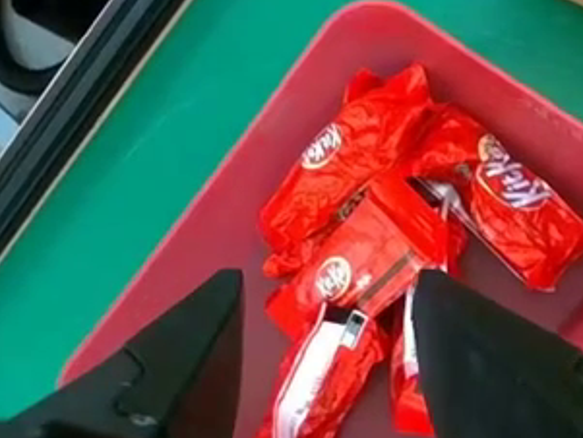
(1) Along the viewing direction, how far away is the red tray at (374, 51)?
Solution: ~22.3 centimetres
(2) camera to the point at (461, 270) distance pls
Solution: ~24.4 centimetres
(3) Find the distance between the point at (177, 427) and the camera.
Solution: ~6.3 centimetres
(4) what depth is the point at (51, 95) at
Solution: ~29.8 centimetres
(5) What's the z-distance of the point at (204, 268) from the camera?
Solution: ~24.2 centimetres
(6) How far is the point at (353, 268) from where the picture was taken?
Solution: ~22.9 centimetres
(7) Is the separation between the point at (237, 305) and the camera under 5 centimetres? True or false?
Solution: False
